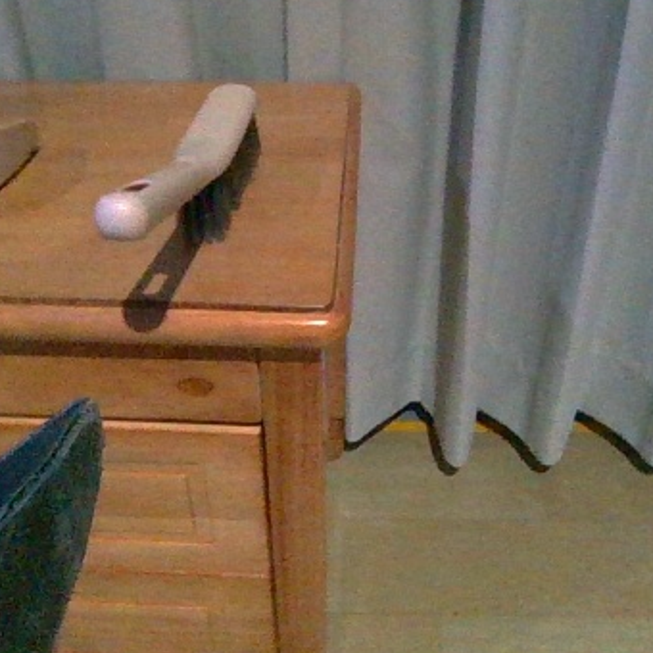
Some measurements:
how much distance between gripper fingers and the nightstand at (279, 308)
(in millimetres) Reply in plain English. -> Measured at the fingertips, my distance to the nightstand at (279, 308) is 355 mm.
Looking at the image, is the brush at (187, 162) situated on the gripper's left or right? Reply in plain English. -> Horizontally, the brush at (187, 162) is offset from the gripper to the left.
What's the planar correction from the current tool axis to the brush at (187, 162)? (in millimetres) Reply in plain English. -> In gripper coordinates, pointing the fingers straight at the brush at (187, 162) calls for a shift of 101 mm left and 104 mm down.
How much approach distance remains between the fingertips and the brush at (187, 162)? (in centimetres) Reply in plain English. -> Measured along the approach axis, the fingertips are short of the brush at (187, 162) by 33 cm.
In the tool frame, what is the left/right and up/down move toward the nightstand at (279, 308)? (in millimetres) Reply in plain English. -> To line the gripper up with the nightstand at (279, 308) in its own frame, it should move 49 mm left and 183 mm down.
